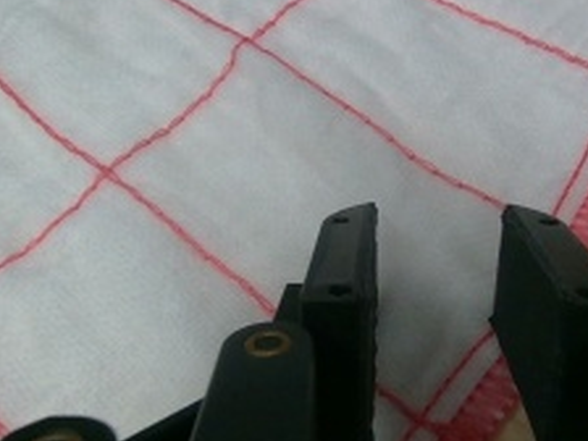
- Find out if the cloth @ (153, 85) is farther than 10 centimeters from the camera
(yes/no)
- Yes.
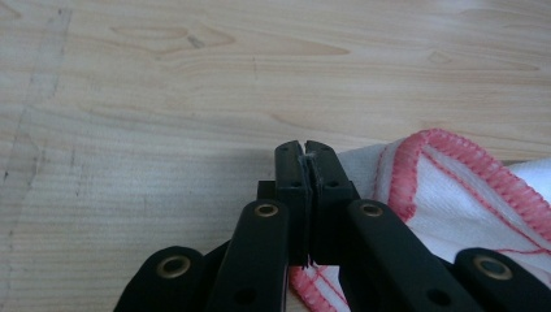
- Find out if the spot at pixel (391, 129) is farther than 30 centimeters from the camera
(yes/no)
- No.
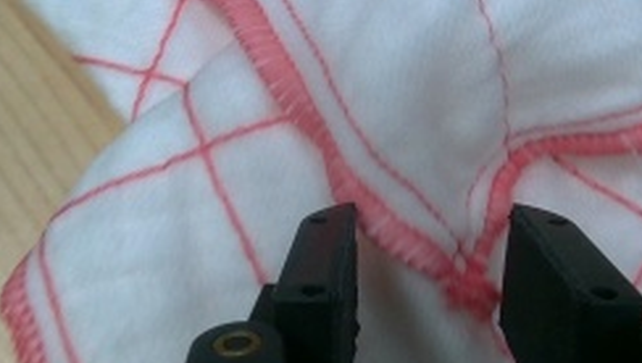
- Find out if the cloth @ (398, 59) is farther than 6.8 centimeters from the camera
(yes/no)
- Yes.
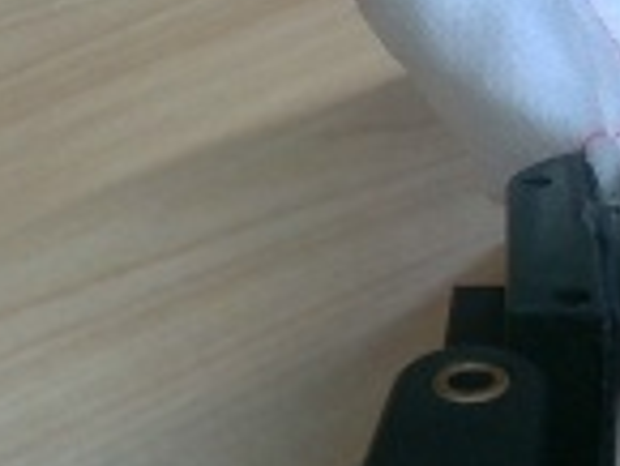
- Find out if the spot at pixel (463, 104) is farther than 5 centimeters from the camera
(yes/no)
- Yes.
